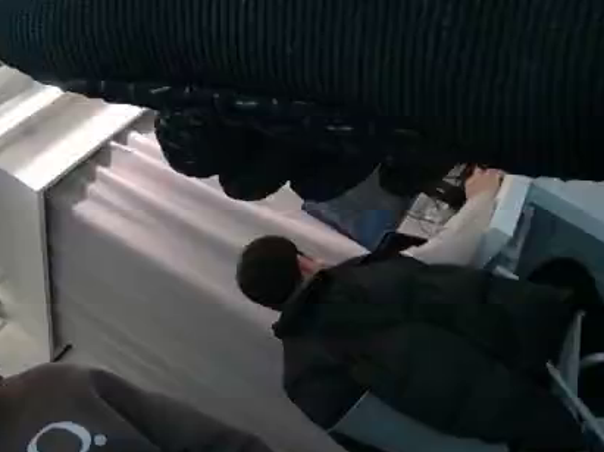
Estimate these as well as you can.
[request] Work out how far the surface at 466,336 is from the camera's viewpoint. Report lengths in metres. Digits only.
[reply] 1.16
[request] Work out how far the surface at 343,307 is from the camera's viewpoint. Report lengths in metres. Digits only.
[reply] 1.28
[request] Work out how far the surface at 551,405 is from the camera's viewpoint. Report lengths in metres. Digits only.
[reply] 1.13
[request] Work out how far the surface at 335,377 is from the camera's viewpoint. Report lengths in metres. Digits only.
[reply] 1.31
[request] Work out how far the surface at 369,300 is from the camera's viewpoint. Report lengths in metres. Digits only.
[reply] 1.24
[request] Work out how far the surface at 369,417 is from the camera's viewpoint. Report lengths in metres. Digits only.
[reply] 1.32
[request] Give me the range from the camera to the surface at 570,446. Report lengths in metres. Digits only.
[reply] 1.13
